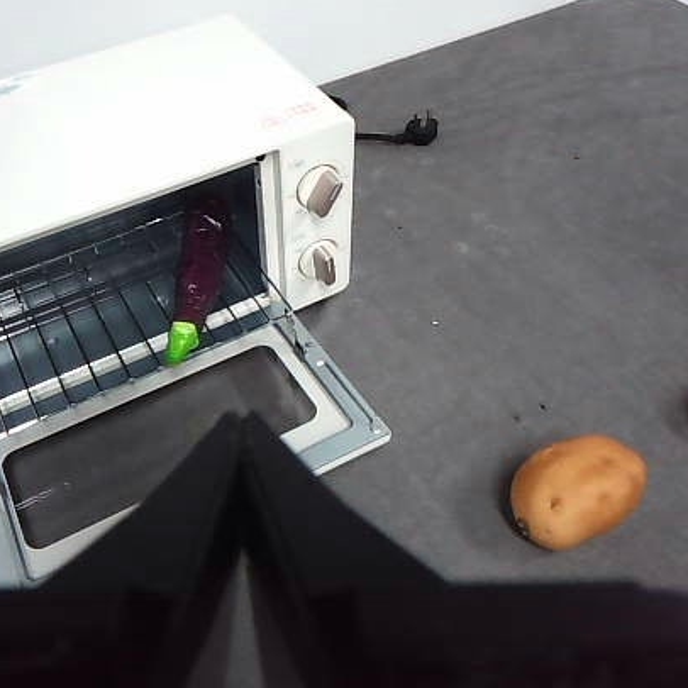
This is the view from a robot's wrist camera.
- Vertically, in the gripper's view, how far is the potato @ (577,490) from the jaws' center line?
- down 22.7 cm
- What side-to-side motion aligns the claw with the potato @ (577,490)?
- right 21.4 cm
